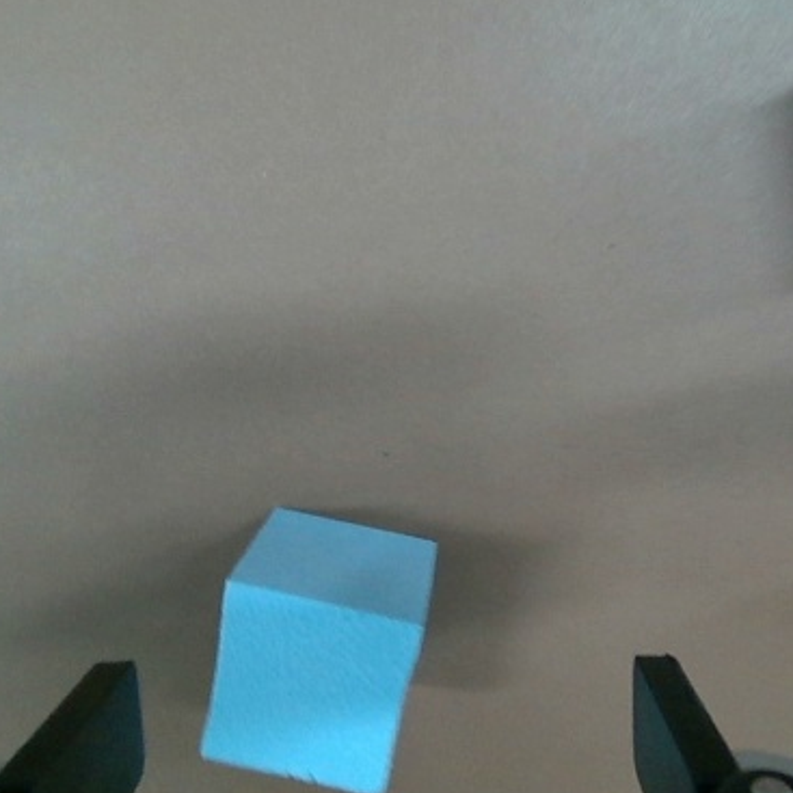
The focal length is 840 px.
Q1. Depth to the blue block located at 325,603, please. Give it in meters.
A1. 0.228 m

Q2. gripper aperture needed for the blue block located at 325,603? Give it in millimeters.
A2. 54 mm

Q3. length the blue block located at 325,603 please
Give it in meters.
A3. 0.078 m

